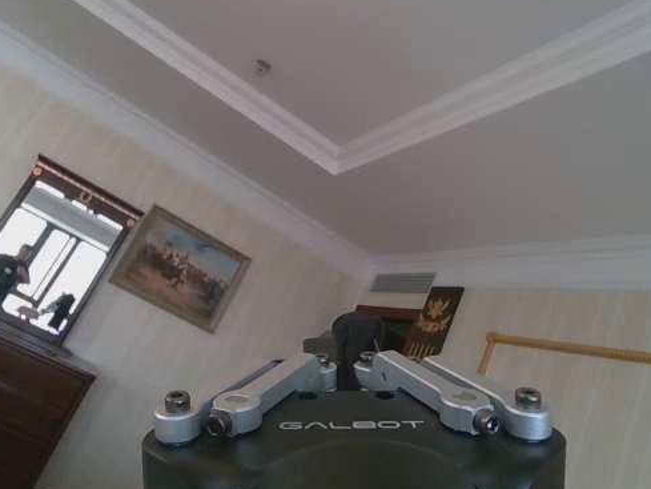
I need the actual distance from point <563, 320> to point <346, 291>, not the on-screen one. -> 1.87 meters.
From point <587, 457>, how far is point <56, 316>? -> 2.84 meters.
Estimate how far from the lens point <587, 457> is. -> 2.02 meters.
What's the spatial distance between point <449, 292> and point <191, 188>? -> 1.82 meters.
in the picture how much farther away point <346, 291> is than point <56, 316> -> 0.94 meters.
